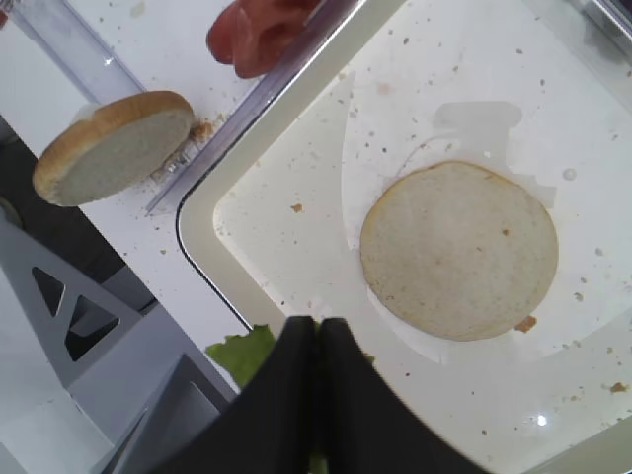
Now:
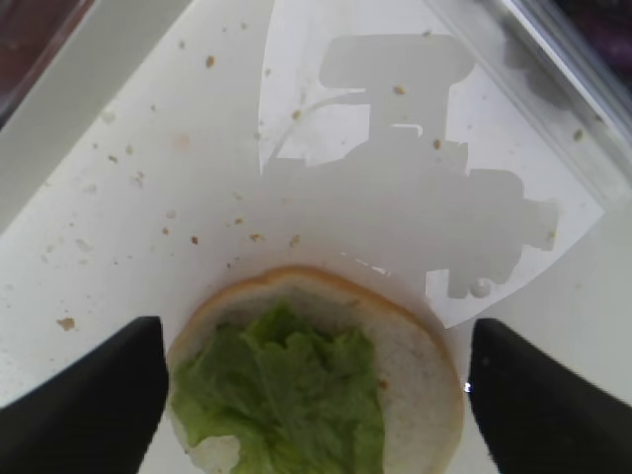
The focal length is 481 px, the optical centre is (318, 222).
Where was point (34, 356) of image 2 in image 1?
[272, 232]
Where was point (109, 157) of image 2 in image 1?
[338, 100]
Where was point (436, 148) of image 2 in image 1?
[542, 84]
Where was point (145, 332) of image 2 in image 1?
on the gripper
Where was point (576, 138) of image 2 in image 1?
[628, 74]
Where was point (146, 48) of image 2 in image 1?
[370, 34]
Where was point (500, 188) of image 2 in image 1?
[582, 107]
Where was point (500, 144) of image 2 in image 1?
[582, 80]
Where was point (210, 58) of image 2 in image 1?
[406, 38]
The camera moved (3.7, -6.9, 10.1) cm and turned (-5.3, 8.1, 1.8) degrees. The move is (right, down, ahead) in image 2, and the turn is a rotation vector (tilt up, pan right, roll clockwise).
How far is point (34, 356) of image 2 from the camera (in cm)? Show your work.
Same point in image 1: (272, 232)
Lens distortion: small
Without the rotation = (272, 232) rotated by (5.3, -8.1, -1.8) degrees = (201, 190)
Shift in x = 201 - 34 = 167 px
Pixels from centre = 201 - 318 = -117 px
Depth = (focal length × move right - pixels from centre × move ahead) / shift = (481 × 3.7 - (-117) × 10.1) / 167 = (1779.7 - (-1181.7)) / 167 = 2961.4 / 167 = 17.7 cm
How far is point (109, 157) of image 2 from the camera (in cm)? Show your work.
Same point in image 1: (338, 100)
Lens distortion: small
Without the rotation = (338, 100) rotated by (5.3, -8.1, -1.8) degrees = (265, 51)
Shift in x = 265 - 109 = 156 px
Pixels from centre = 265 - 318 = -53 px
Depth = (focal length × move right - pixels from centre × move ahead) / shift = (481 × 3.7 - (-53) × 10.1) / 156 = (1779.7 - (-535.3)) / 156 = 2315 / 156 = 14.8 cm
